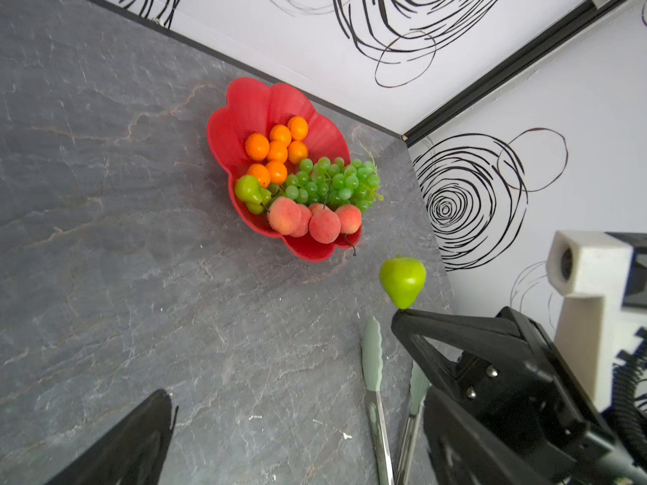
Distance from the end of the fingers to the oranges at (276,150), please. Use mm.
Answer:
roughly 338 millimetres
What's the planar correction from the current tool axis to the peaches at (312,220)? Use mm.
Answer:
22 millimetres to the right / 44 millimetres down
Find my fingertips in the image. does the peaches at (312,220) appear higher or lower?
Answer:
higher
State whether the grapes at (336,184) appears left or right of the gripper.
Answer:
right
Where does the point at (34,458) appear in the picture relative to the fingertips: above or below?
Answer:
below
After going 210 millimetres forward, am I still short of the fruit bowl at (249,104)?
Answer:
yes
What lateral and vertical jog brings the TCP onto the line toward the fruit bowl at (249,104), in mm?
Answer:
61 millimetres to the left / 83 millimetres up
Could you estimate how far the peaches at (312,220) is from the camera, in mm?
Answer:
roughly 356 millimetres
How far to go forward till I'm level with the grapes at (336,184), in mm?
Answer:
roughly 318 millimetres
